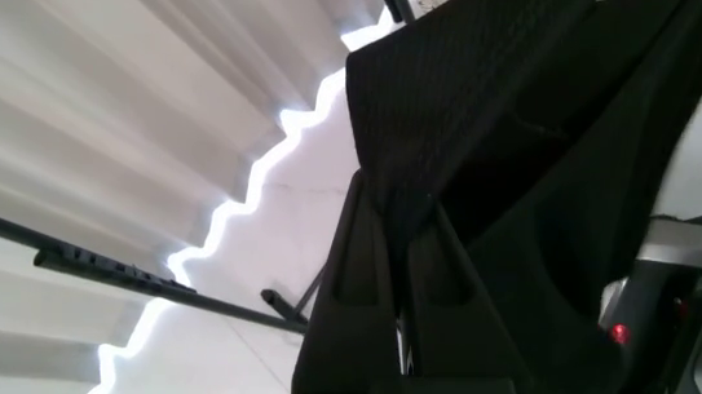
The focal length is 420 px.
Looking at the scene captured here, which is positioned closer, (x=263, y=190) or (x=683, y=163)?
(x=683, y=163)

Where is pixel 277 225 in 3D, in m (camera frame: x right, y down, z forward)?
(-0.236, 0.091, 1.351)

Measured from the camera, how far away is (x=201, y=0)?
1013 millimetres

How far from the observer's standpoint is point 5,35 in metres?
0.79

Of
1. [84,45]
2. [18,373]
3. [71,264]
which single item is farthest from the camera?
[18,373]

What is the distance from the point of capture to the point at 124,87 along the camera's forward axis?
38.89 inches

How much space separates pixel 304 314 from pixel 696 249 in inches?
34.78

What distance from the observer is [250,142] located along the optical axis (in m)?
1.37

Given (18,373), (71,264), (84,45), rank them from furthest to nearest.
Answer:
1. (18,373)
2. (84,45)
3. (71,264)

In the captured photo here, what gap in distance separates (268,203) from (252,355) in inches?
18.54

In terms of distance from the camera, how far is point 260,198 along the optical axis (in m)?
1.42

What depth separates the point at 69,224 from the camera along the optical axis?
1.06 metres

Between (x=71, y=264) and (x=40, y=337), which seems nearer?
(x=71, y=264)

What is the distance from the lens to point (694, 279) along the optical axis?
0.67 m

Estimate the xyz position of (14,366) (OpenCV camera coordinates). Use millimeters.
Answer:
(-882, 444, 1105)

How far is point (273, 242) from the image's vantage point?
1.33 m

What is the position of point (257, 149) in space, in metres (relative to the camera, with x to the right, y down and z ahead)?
(-0.315, -0.161, 1.418)

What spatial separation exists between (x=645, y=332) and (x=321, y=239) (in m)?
0.82

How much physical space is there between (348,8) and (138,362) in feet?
4.28

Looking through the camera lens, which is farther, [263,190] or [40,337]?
[263,190]

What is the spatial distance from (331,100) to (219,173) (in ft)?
1.50

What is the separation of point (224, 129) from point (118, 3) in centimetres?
43.8

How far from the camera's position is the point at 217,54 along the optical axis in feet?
3.65
